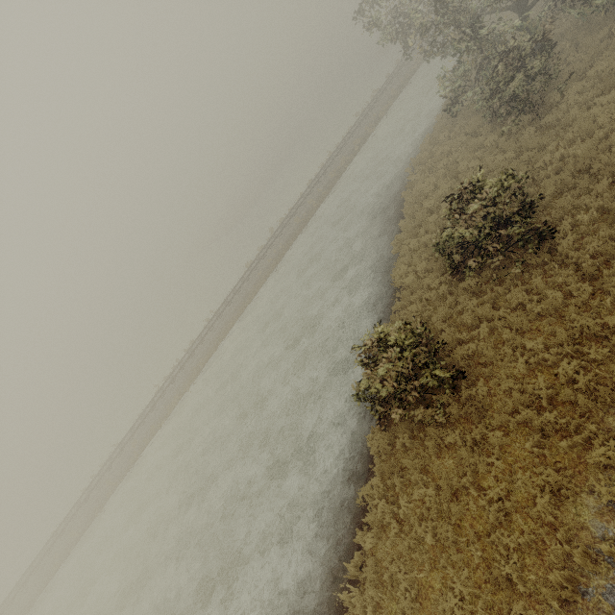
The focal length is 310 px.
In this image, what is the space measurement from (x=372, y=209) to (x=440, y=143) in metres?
5.47

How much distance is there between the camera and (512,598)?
231 inches

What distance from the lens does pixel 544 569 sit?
5.88 m

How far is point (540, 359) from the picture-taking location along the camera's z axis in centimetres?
799

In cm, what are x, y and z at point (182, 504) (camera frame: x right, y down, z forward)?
(-688, 1083, 1686)

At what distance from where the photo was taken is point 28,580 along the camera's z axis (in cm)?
2409

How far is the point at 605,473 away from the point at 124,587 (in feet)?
72.2

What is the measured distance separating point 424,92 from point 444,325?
27239mm

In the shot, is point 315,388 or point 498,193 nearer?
point 498,193

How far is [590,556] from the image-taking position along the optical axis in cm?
554

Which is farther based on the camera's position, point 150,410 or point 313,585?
point 150,410

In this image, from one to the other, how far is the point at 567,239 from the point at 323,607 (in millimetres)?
12440

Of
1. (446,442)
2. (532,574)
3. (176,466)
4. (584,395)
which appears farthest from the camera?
(176,466)

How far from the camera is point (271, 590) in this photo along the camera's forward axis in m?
10.0

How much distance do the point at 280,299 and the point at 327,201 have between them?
11.8 metres

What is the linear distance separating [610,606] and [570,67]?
19220 mm

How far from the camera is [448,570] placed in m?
6.95

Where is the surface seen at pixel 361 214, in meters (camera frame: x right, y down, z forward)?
(3.85, -6.58, 21.83)

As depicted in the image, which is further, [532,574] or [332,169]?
[332,169]

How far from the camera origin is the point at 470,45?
13.9 metres

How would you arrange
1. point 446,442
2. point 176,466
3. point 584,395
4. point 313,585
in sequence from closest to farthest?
point 584,395, point 446,442, point 313,585, point 176,466

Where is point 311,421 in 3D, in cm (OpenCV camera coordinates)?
(19, 492, 1329)
